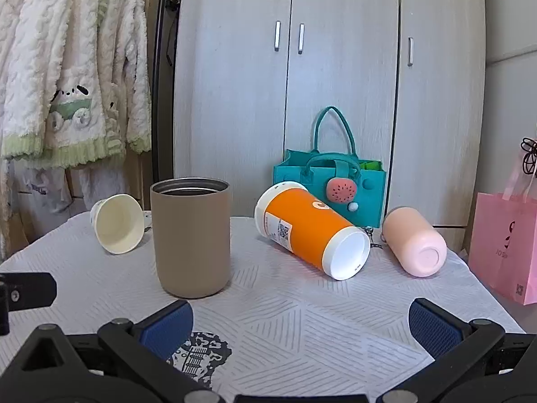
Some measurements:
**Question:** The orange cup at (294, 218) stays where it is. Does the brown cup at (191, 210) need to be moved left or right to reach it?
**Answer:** Right.

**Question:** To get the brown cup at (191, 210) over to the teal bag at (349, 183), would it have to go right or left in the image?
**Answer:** Right.

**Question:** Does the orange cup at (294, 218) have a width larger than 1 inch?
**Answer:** Yes.

